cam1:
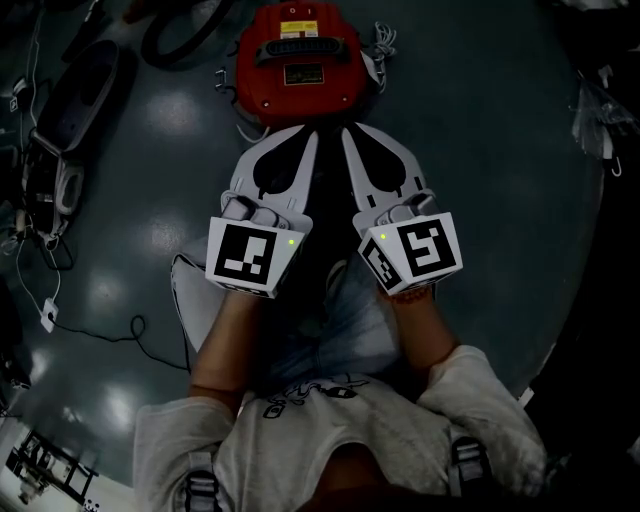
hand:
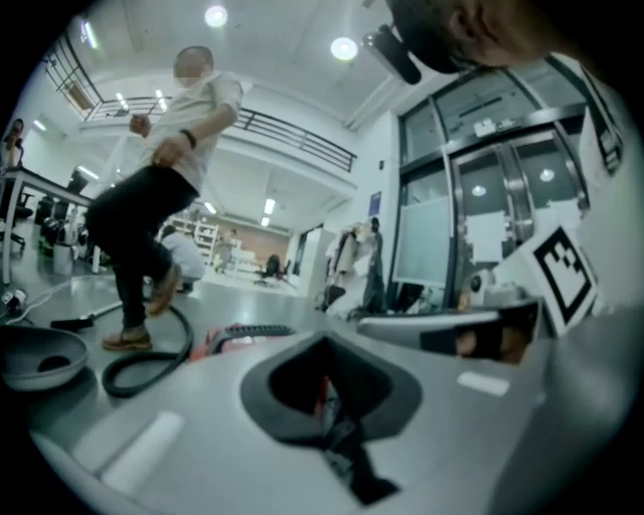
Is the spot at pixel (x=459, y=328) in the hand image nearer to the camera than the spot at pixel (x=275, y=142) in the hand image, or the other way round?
spot at pixel (x=459, y=328) in the hand image

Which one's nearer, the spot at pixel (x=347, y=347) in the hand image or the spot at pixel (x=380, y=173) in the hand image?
spot at pixel (x=347, y=347) in the hand image

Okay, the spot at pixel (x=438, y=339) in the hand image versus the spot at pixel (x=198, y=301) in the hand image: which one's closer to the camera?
spot at pixel (x=438, y=339) in the hand image

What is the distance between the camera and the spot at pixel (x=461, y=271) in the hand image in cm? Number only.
149

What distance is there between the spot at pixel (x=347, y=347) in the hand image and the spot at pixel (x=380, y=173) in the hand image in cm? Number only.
309

